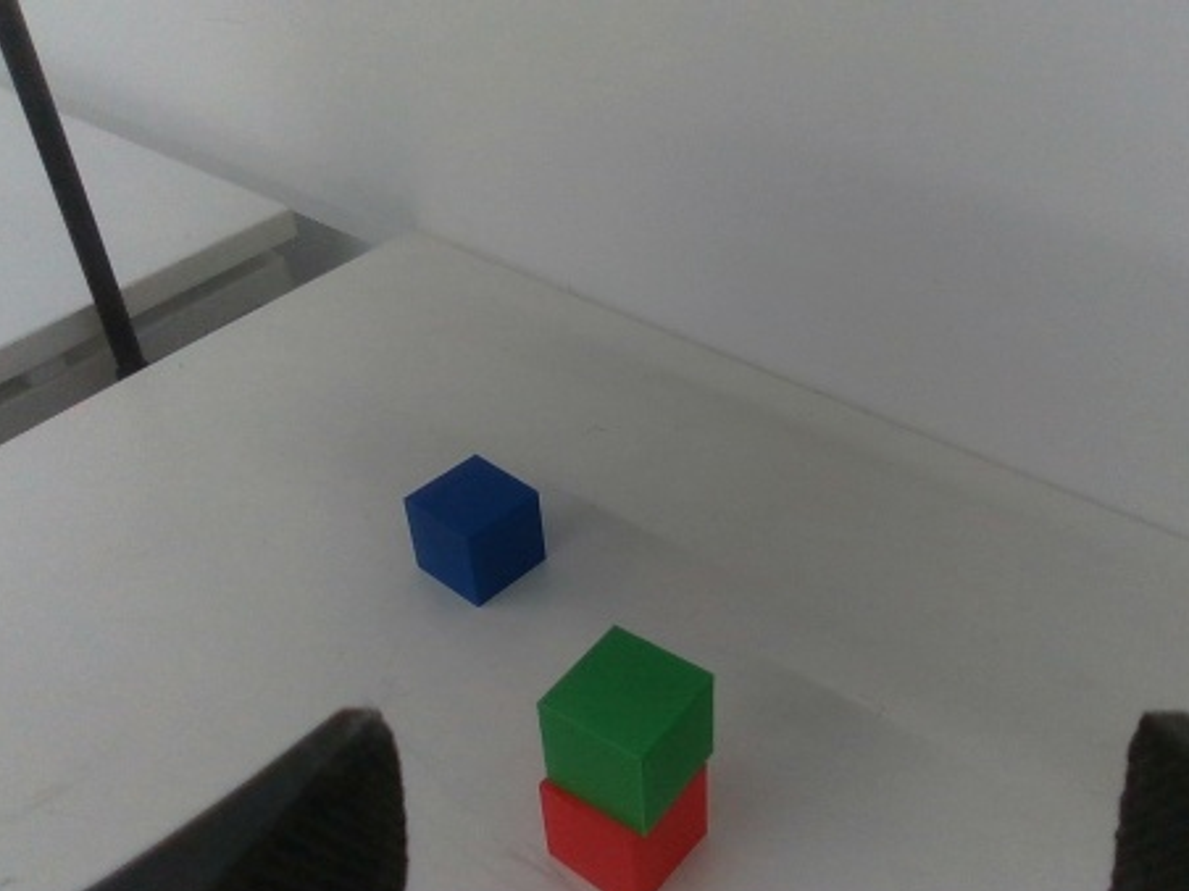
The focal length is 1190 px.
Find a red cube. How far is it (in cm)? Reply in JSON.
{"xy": [627, 863], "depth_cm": 48.1}
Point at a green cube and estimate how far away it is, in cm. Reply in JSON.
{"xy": [627, 708], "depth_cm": 44.8}
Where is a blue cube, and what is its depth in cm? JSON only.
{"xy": [474, 511], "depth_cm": 60.9}
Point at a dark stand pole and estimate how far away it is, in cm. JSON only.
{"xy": [30, 77], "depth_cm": 70.4}
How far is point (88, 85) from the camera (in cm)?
108.4
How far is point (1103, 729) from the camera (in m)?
0.57
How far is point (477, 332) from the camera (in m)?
0.82
